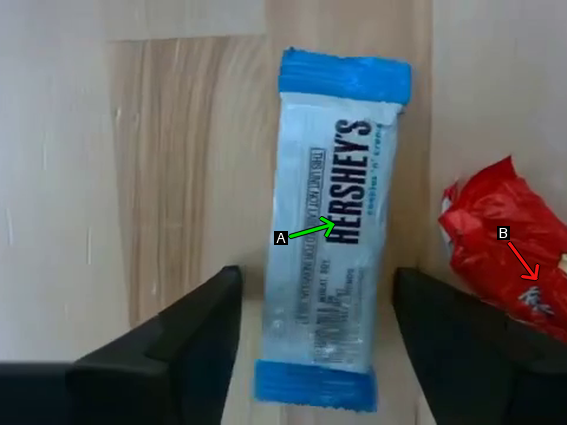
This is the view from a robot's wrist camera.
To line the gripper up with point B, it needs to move 4.8 cm right.
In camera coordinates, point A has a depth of 9.1 cm.
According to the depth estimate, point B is 8.8 cm from the camera.
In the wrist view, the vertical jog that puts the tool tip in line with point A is 2.2 cm up.
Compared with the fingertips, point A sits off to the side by 0.1 cm right.
